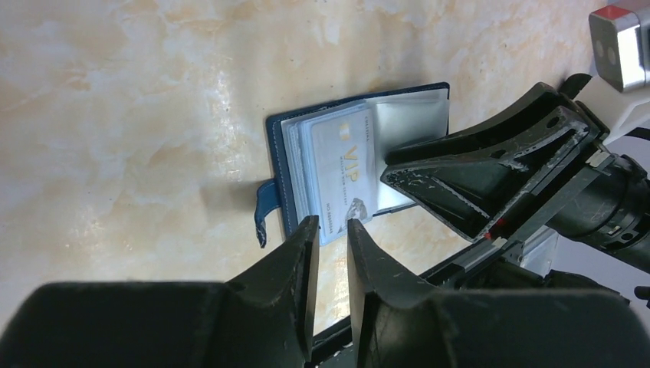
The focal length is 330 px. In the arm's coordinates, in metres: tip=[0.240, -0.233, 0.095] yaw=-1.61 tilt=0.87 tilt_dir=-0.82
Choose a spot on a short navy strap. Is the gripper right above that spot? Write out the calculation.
Short navy strap: pixel (267, 205)
Spot straight below the gripper: (248, 185)
Offset right in the image ≈ 0.012 m
Offset up in the image ≈ -0.015 m
Image right, in the arm's axes = (cos(yaw), sin(yaw)) = (cos(-1.61), sin(-1.61)) = (-0.039, -0.999)
Image up, in the arm's axes = (-sin(yaw), cos(yaw)) = (0.999, -0.039)
Move = offset right × image right + offset up × image up = 0.012 × (-0.039, -0.999) + (-0.015) × (0.999, -0.039) = (-0.015, -0.011) m
Goal = tip + move = (0.240, -0.233) + (-0.015, -0.011) = (0.225, -0.244) m
Distance to move = √((-0.015)² + (-0.011)²) = 0.019 m
Lined up (within 0.02 m)? 0.019 < 0.02, so yes
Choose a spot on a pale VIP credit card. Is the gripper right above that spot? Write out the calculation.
Pale VIP credit card: pixel (342, 136)
Spot straight below the gripper: (248, 185)
Offset right in the image ≈ 0.064 m
Offset up in the image ≈ 0.028 m
Image right, in the arm's axes = (cos(yaw), sin(yaw)) = (cos(-1.61), sin(-1.61)) = (-0.039, -0.999)
Image up, in the arm's axes = (-sin(yaw), cos(yaw)) = (0.999, -0.039)
Move = offset right × image right + offset up × image up = 0.064 × (-0.039, -0.999) + 0.028 × (0.999, -0.039) = (0.025, -0.065) m
Goal = tip + move = (0.240, -0.233) + (0.025, -0.065) = (0.265, -0.298) m
Distance to move = √(0.025² + (-0.065)²) = 0.070 m
Lined up (within 0.02 m)? 0.070 ≥ 0.02, so no
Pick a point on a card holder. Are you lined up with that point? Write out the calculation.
Card holder: pixel (400, 128)
Spot straight below the gripper: (248, 185)
Offset right in the image ≈ 0.123 m
Offset up in the image ≈ 0.029 m
Image right, in the arm's axes = (cos(yaw), sin(yaw)) = (cos(-1.61), sin(-1.61)) = (-0.039, -0.999)
Image up, in the arm's axes = (-sin(yaw), cos(yaw)) = (0.999, -0.039)
Move = offset right × image right + offset up × image up = 0.123 × (-0.039, -0.999) + 0.029 × (0.999, -0.039) = (0.024, -0.124) m
Goal = tip + move = (0.240, -0.233) + (0.024, -0.124) = (0.264, -0.357) m
Distance to move = √(0.024² + (-0.124)²) = 0.126 m
Lined up (within 0.02 m)? 0.126 ≥ 0.02, so no
